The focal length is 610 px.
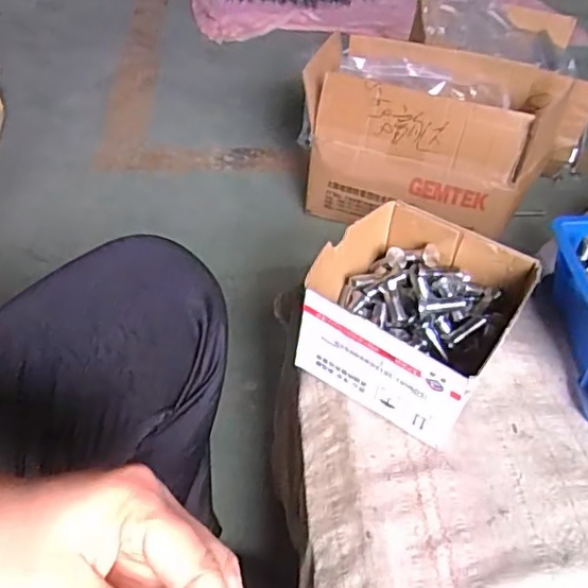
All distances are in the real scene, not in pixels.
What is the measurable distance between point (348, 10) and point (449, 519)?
2.053 m

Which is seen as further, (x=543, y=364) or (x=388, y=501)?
(x=543, y=364)

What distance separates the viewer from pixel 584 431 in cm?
46.3

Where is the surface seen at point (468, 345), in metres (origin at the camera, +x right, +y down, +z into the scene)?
(0.129, 0.038, 0.452)

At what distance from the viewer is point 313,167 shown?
3.630 ft

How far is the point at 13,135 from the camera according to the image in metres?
1.343

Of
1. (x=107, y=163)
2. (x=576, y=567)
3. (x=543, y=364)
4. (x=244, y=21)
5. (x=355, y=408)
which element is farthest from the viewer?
(x=244, y=21)

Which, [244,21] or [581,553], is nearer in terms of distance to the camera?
[581,553]

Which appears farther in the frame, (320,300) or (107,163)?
(107,163)

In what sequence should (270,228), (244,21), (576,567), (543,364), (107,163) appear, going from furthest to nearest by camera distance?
(244,21) → (107,163) → (270,228) → (543,364) → (576,567)

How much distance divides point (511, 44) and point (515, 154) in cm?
32.1

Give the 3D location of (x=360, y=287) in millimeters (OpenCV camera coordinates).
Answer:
(54, -6, 499)

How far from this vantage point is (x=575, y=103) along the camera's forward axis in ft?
3.708

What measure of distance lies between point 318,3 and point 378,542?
7.009ft

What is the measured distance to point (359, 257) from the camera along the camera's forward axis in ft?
1.709

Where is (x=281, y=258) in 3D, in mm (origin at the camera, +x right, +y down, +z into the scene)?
(-22, -64, 1090)

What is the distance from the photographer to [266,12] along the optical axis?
6.611 ft

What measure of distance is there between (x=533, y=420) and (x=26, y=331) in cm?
37.4

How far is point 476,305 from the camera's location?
1.659 ft

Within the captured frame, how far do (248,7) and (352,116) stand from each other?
1.245 meters

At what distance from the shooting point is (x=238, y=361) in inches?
35.37

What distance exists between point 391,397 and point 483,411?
8.4cm

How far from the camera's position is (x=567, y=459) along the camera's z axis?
0.442 m
